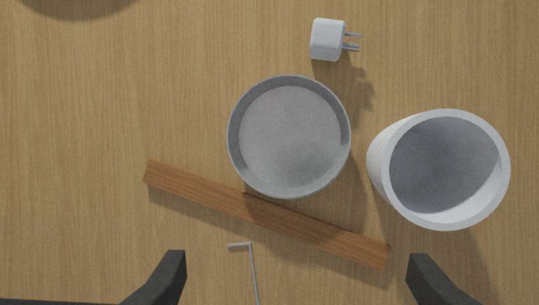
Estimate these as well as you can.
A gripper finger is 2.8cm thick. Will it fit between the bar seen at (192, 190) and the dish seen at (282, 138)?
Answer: no
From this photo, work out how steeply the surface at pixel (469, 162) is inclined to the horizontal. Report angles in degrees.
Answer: 87 degrees
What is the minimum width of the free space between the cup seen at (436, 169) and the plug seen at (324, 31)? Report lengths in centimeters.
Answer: 6.9cm
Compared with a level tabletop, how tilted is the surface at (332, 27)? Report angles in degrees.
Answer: 2 degrees
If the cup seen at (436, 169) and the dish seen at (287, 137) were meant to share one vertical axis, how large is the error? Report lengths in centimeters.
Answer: 10.6cm
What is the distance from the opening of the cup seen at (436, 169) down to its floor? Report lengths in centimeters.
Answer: 9.3cm
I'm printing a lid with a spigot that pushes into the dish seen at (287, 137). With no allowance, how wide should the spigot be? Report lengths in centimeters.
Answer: 10.5cm
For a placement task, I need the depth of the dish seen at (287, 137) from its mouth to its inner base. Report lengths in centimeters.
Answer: 2.4cm
